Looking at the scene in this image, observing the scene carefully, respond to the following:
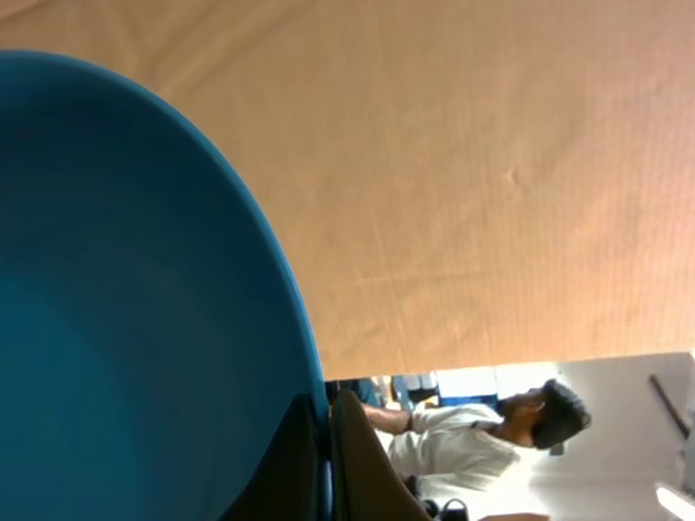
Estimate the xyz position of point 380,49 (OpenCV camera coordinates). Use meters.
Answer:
(0.022, -0.144, 0.322)

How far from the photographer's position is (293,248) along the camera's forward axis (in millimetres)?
419

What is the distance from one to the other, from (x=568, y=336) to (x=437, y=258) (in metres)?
0.144

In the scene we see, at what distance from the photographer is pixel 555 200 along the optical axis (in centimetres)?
36.8

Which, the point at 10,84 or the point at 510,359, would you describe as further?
the point at 510,359

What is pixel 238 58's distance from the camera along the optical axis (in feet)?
1.099

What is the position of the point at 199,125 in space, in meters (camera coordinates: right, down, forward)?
(-0.118, -0.108, 0.365)

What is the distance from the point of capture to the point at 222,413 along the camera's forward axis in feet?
0.434

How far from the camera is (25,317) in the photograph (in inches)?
5.74

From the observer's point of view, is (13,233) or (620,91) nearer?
(13,233)

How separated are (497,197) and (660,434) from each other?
12.708ft

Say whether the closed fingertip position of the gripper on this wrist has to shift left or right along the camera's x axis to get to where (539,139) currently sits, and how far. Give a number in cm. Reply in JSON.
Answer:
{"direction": "right", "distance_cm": 14.3}

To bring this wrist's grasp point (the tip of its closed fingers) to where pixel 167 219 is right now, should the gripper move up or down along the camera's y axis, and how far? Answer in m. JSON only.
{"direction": "up", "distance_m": 0.046}

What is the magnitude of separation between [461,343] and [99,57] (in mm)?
397

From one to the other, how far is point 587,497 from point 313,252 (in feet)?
12.660

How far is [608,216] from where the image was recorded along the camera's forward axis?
1.212 feet

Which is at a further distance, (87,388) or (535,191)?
(535,191)

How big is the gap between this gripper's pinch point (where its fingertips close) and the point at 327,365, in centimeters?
41.0

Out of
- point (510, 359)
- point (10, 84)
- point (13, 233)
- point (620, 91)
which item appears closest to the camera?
point (10, 84)

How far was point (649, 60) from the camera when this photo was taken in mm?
309

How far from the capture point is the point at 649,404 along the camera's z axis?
11.277 ft

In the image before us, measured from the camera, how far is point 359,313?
45.3 cm

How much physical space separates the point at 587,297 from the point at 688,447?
378.0 cm

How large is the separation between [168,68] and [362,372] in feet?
1.117

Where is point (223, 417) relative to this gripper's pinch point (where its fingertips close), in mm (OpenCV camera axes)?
(-28, 11, 38)

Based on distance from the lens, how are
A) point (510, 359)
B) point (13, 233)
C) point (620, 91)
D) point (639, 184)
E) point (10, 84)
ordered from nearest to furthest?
point (10, 84) < point (13, 233) < point (620, 91) < point (639, 184) < point (510, 359)

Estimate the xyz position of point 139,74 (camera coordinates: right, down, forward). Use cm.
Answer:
(-16.0, -14.3, 34.8)
